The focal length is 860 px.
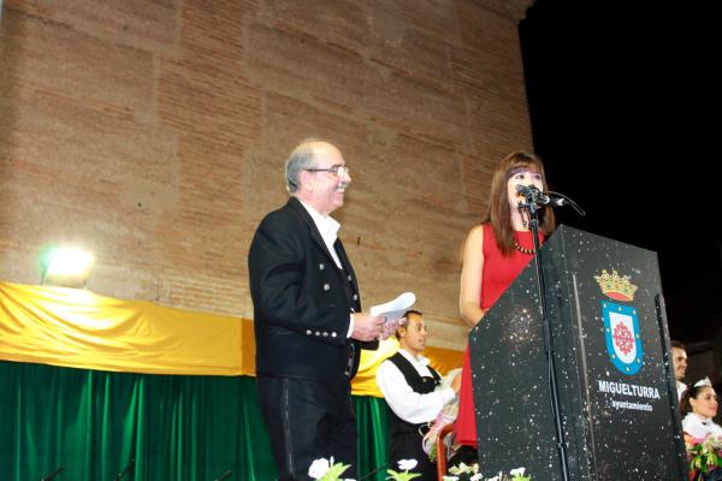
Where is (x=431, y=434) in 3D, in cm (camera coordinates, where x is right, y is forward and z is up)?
(40, 494, -111)

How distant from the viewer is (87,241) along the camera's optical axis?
761 centimetres

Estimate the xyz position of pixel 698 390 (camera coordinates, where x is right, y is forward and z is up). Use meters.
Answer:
(2.83, 7.23, -1.26)

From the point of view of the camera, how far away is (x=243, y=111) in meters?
9.02

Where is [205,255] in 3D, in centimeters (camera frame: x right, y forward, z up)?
(-149, 823, -14)

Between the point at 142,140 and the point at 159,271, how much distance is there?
1302 mm

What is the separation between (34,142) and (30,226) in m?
0.79

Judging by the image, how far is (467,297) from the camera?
3422 millimetres

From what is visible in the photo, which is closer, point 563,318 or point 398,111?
point 563,318

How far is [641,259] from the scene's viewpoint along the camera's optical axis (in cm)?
270

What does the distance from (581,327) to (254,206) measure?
6594mm

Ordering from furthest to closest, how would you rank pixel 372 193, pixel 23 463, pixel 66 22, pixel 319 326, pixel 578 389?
pixel 372 193 > pixel 66 22 > pixel 23 463 > pixel 319 326 > pixel 578 389

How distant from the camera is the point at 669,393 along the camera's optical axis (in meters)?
2.61

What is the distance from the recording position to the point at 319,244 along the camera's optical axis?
3244 mm

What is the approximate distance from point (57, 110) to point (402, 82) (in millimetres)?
4400

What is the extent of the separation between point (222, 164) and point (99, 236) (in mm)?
1523

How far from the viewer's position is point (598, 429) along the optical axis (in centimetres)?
232

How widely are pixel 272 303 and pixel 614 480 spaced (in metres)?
1.28

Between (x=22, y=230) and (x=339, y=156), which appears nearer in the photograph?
(x=339, y=156)

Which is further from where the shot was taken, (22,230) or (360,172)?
(360,172)

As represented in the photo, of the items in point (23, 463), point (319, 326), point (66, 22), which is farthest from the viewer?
point (66, 22)

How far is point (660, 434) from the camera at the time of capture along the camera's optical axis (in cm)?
249

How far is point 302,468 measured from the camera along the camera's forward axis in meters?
2.85
